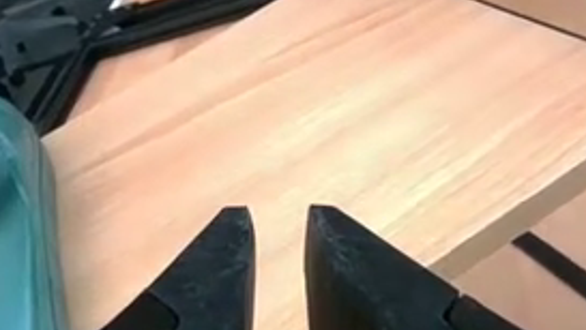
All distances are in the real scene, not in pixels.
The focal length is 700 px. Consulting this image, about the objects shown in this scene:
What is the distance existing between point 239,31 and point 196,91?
5.3cm

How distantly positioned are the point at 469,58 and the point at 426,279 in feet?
0.71

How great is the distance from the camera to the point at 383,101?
280 millimetres

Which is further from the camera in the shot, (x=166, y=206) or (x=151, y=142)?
(x=151, y=142)

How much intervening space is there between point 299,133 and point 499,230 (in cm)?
9.3

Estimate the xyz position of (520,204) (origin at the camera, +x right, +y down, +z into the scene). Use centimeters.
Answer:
(6.7, 1.1, 21.8)

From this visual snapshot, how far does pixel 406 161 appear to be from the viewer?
0.25m

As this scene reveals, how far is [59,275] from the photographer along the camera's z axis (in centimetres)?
25.0

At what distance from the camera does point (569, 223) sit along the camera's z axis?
391 mm

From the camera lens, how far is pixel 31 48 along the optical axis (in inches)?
136.13

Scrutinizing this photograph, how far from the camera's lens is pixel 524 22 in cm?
28.6

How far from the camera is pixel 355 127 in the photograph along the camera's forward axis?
0.27 metres

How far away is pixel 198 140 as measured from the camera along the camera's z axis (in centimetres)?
30.5

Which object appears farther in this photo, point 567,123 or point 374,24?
point 374,24

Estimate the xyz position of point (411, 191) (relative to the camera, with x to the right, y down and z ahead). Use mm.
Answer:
(38, 8, 236)

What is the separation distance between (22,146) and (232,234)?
0.21 meters

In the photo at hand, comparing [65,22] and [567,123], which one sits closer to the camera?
[567,123]
